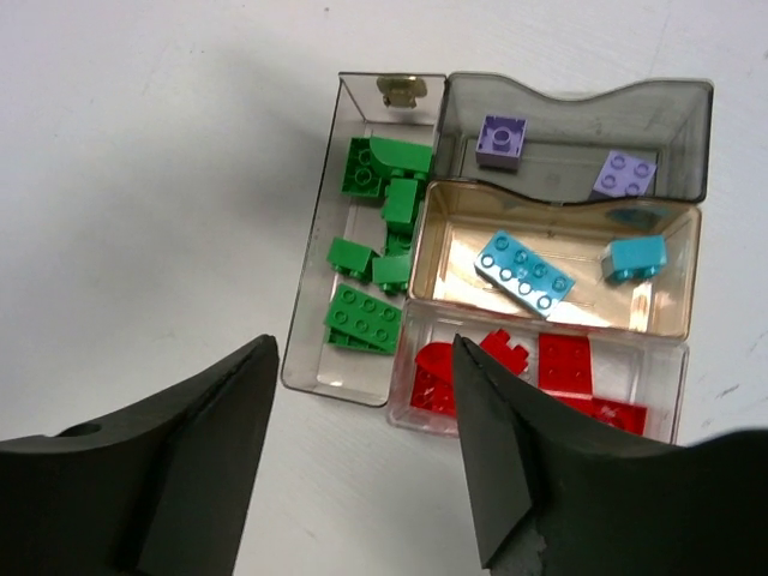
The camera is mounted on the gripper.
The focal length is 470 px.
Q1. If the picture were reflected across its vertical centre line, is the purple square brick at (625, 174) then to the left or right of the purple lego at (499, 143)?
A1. Left.

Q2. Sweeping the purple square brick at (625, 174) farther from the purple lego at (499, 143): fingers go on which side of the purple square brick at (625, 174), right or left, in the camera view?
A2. Left.

